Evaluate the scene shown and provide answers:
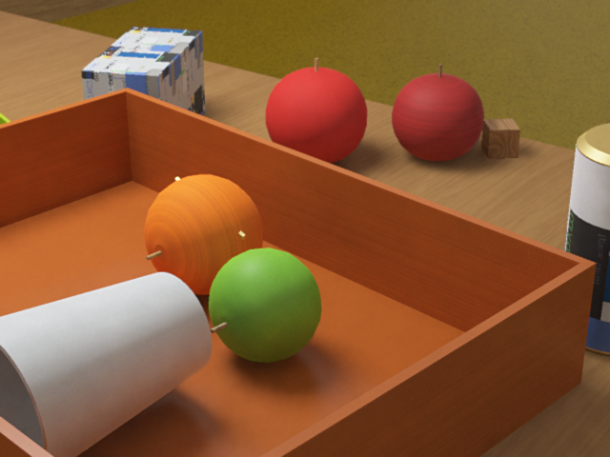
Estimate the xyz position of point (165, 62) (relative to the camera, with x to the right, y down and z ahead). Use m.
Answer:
(-0.110, -0.132, 0.906)

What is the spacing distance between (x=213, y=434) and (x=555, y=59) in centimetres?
351.9

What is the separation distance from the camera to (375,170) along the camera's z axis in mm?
902

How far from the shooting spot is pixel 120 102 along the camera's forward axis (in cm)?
84.5

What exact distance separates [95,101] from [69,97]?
240 millimetres

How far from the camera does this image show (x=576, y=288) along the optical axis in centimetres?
59.3

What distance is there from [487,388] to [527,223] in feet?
0.919

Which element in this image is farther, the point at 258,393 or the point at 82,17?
the point at 82,17

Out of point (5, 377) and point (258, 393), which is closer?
point (5, 377)

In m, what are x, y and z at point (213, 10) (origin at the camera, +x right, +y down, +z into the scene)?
(-0.356, -0.851, 4.477)

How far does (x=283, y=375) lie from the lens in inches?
24.98

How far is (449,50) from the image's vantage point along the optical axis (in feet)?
13.143

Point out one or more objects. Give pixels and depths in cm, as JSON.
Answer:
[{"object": "cube", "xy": [500, 138], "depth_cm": 91.7}]

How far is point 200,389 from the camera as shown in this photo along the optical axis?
0.622 m

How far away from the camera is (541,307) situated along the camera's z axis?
57.2cm

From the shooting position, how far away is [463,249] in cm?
65.6

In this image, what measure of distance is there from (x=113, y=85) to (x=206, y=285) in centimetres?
26.3

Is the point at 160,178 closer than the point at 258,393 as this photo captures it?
No
